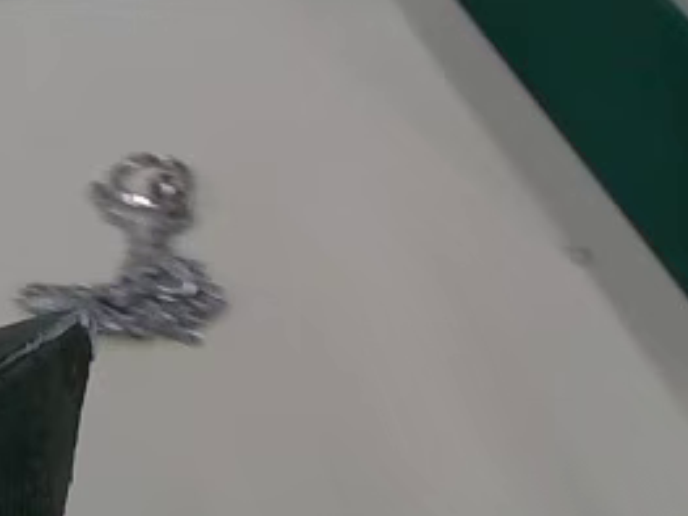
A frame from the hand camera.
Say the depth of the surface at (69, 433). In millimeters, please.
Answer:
Roughly 95 millimeters.
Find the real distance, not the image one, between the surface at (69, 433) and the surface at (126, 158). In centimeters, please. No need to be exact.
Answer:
Approximately 17 centimeters.
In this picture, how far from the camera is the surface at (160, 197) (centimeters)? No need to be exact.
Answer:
25 centimeters, roughly.
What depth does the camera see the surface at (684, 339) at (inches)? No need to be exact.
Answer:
I'd say 9 inches.
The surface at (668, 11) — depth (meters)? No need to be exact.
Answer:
The surface at (668, 11) sits about 0.23 meters away.
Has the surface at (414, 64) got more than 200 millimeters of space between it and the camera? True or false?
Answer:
true
